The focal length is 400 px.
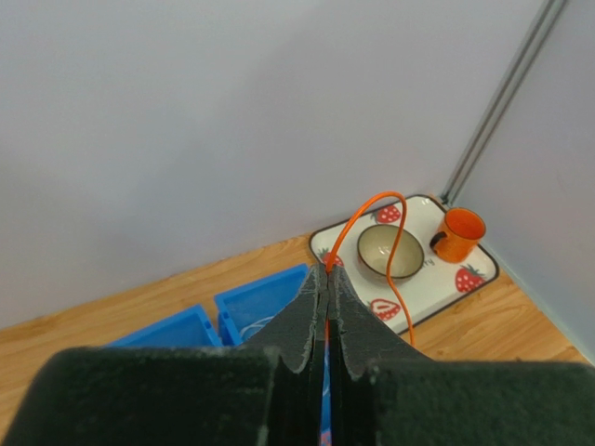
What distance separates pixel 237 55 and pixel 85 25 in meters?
0.160

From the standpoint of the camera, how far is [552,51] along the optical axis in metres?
0.688

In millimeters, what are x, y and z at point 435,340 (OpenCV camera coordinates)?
(250, 213, 703)

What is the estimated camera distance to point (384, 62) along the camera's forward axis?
60.4 centimetres

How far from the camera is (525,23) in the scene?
68.4 centimetres

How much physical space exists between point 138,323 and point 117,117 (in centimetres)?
34.1

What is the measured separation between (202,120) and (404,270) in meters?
0.449

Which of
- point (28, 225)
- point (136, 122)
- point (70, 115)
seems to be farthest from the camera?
point (28, 225)

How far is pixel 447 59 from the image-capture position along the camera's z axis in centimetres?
66.0

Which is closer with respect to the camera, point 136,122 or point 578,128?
point 136,122

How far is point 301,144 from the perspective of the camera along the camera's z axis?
2.130 ft

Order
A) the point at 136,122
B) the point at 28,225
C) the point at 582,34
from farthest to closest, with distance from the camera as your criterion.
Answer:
the point at 582,34
the point at 28,225
the point at 136,122

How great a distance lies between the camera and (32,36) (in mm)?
391

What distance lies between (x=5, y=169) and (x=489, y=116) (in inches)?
32.79

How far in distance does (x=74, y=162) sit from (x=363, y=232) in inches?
19.04

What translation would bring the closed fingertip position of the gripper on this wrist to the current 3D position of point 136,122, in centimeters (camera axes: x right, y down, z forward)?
(-20.3, -14.0, 34.7)

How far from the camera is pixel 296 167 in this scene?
0.682m

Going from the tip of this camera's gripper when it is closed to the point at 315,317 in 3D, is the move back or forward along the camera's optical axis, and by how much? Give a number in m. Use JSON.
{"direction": "back", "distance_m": 0.053}

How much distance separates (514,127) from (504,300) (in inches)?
14.10

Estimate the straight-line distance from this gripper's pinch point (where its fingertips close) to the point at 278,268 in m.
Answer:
0.625

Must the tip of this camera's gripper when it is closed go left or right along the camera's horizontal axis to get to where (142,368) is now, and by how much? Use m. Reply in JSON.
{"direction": "left", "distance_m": 0.024}

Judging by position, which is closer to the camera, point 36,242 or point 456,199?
point 36,242

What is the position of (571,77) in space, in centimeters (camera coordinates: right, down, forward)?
(48.7, -25.9, 67.1)

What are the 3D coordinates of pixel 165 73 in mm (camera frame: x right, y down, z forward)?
(-149, -170, 471)

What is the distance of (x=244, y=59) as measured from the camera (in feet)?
1.643

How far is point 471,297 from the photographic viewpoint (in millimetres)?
776

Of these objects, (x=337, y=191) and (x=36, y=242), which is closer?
(x=36, y=242)
